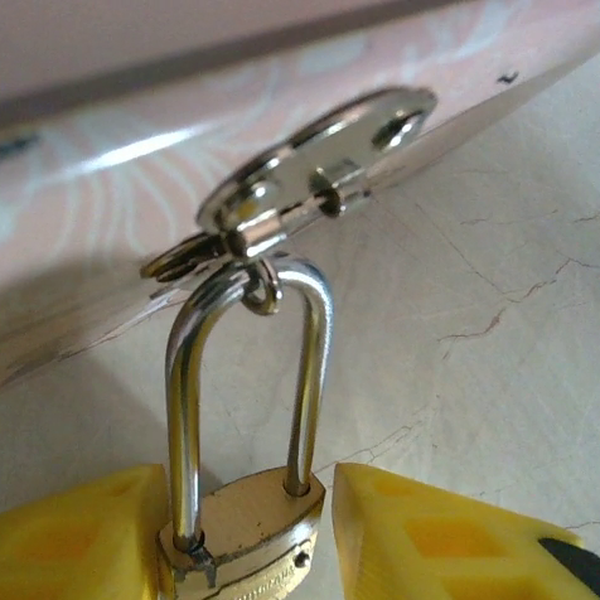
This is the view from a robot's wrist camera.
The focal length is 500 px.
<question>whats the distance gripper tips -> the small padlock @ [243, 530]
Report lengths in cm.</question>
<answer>1.0 cm</answer>
